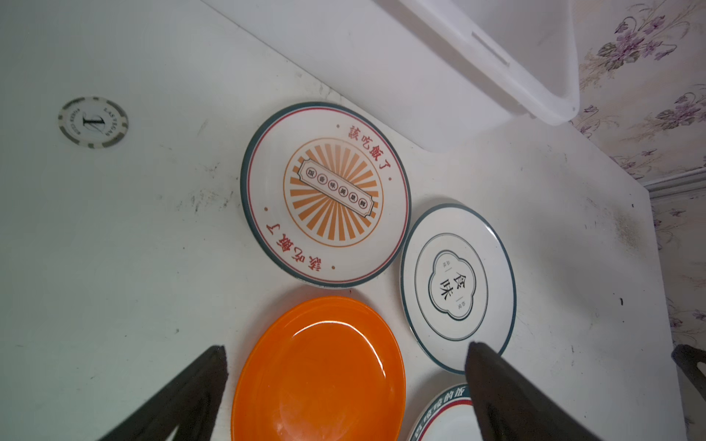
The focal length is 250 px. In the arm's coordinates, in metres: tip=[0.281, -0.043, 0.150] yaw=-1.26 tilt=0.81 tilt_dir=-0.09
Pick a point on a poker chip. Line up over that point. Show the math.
Poker chip: at (93, 122)
Where the gripper would land: (287, 322)
Offset right in the image ≈ -0.159 m
Offset up in the image ≈ 0.147 m
Image right, in the arm's axes = (cos(yaw), sin(yaw)) = (cos(-1.26), sin(-1.26)) = (0.306, -0.952)
Image up, in the arm's axes = (-sin(yaw), cos(yaw)) = (0.952, 0.306)
Move = offset right × image right + offset up × image up = -0.159 × (0.306, -0.952) + 0.147 × (0.952, 0.306) = (0.091, 0.196) m
New position = tip + move = (0.281, -0.043) + (0.091, 0.196) = (0.372, 0.153) m
Distance to move = √(0.091² + 0.196²) = 0.216 m
Already lined up (within 0.02 m)? 0.216 ≥ 0.02, so no
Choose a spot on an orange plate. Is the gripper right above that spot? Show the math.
Orange plate: at (319, 366)
Where the gripper would land: (287, 322)
Offset right in the image ≈ 0.033 m
Offset up in the image ≈ -0.038 m
Image right, in the arm's axes = (cos(yaw), sin(yaw)) = (cos(-1.26), sin(-1.26)) = (0.306, -0.952)
Image up, in the arm's axes = (-sin(yaw), cos(yaw)) = (0.952, 0.306)
Move = offset right × image right + offset up × image up = 0.033 × (0.306, -0.952) + (-0.038) × (0.952, 0.306) = (-0.026, -0.043) m
New position = tip + move = (0.281, -0.043) + (-0.026, -0.043) = (0.255, -0.086) m
Distance to move = √((-0.026)² + (-0.043)²) = 0.050 m
Lined up (within 0.02 m)? 0.050 ≥ 0.02, so no
